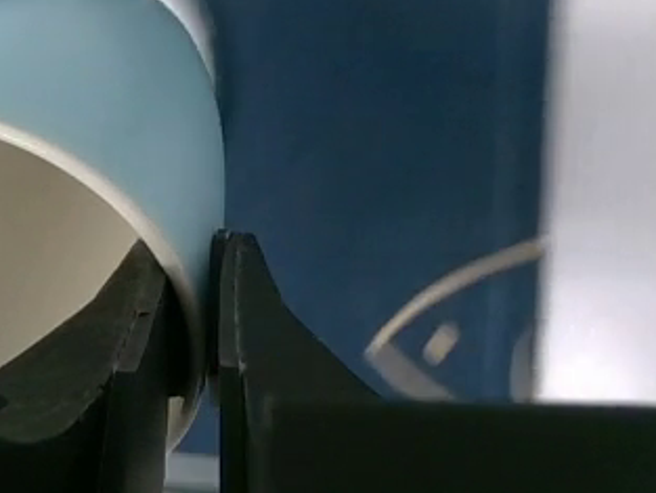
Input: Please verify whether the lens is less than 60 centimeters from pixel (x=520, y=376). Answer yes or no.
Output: yes
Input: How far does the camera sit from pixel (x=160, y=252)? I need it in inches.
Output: 4.7
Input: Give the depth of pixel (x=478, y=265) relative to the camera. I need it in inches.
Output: 14.9
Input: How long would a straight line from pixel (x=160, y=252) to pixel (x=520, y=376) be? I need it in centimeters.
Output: 30.0
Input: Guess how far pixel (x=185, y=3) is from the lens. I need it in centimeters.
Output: 35.7
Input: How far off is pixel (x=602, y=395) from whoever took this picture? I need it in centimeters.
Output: 39.2
